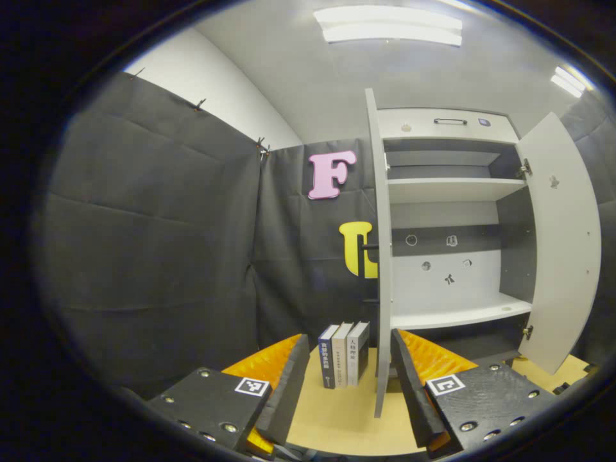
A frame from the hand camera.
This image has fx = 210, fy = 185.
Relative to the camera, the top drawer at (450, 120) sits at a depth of 16 inches.
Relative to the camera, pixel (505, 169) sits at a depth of 17 inches.
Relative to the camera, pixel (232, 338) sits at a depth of 36 inches.
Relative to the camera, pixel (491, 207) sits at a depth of 21 inches.
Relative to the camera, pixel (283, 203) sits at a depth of 43 inches.
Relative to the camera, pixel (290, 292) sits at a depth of 41 inches.
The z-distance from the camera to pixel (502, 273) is 20 inches.
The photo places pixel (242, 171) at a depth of 46 inches.
